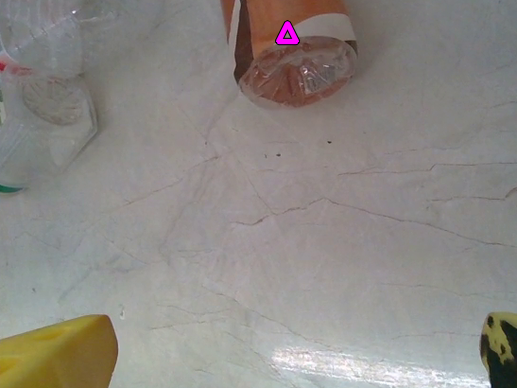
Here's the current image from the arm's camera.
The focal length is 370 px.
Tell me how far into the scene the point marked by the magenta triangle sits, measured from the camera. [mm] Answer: The depth is 148 mm.
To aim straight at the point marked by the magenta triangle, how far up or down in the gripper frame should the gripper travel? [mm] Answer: You need 65 mm up.
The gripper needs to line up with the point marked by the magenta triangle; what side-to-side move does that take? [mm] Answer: Looks like 3 mm to the left.
